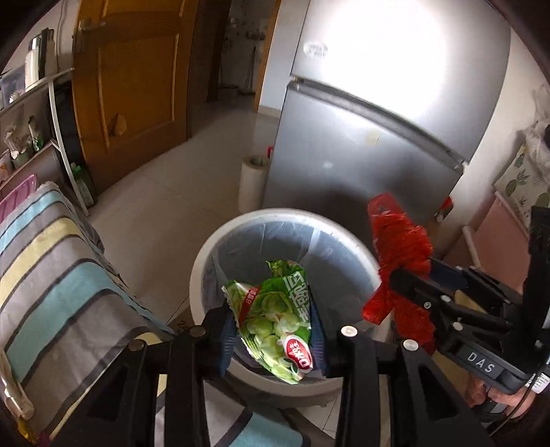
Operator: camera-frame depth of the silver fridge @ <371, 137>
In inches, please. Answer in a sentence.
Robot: The z-distance from the camera to the silver fridge @ <371, 137> is 15.8 inches.
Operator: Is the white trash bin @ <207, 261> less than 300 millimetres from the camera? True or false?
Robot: true
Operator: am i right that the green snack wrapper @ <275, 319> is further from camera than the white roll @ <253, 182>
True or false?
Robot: false
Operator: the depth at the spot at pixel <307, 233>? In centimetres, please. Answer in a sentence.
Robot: In camera coordinates, the spot at pixel <307, 233> has a depth of 31.9 centimetres.
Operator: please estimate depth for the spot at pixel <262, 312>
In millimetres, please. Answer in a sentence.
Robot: Measured from the camera, the spot at pixel <262, 312> is 99 millimetres away.
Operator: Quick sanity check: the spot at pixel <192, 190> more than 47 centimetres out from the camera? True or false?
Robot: true
